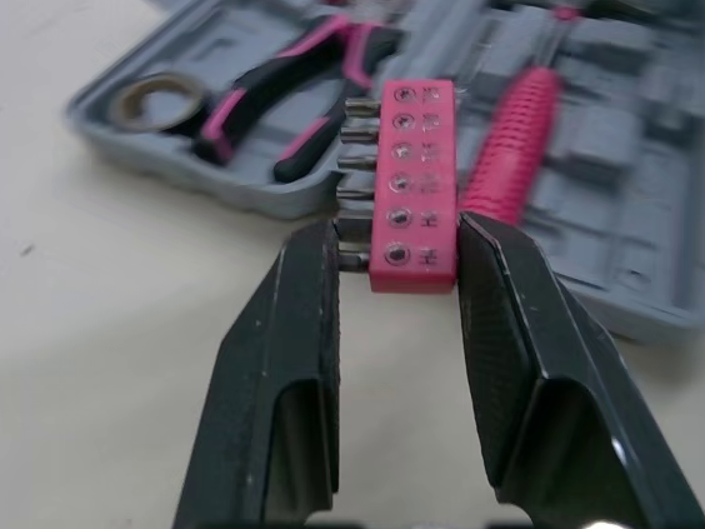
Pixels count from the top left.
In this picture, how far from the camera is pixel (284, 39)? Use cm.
26.3 cm

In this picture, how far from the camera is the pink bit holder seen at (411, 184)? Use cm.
9.7 cm

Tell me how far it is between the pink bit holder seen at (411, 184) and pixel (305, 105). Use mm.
131 mm

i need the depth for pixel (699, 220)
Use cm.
15.4 cm

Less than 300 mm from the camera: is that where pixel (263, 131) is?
yes

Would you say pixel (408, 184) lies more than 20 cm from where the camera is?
no

